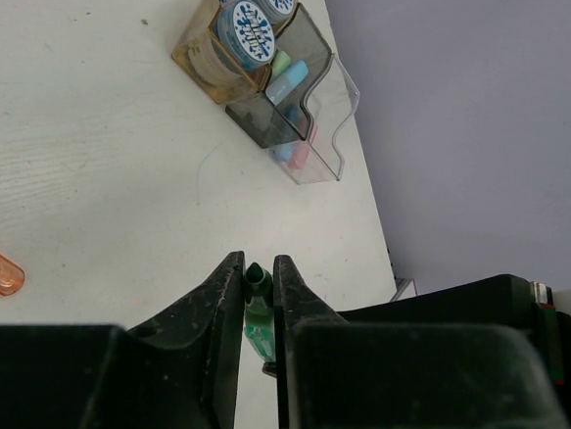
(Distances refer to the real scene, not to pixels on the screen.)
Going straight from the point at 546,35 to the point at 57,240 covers 0.669 m.
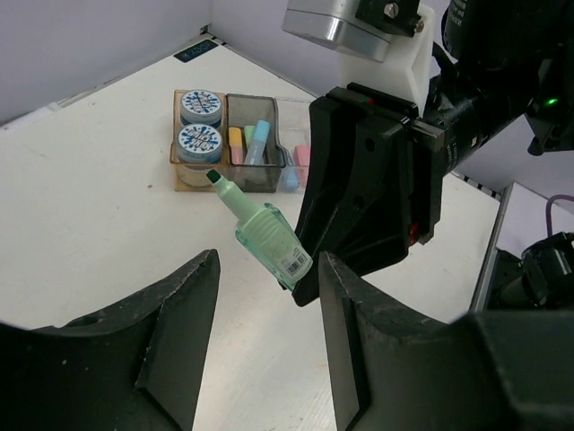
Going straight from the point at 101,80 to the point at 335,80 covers 0.461 m.
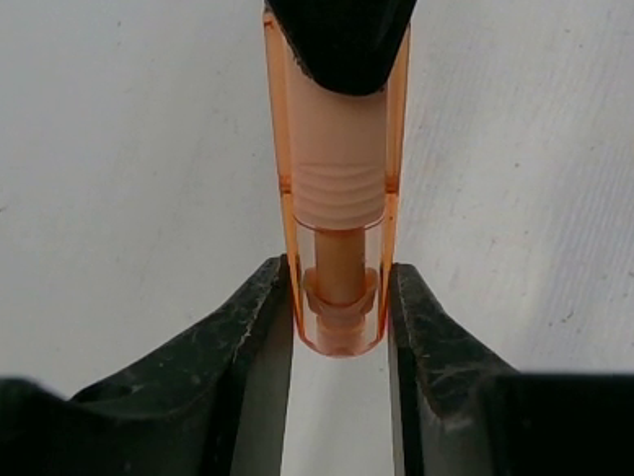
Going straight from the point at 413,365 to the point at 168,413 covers 0.036 m.
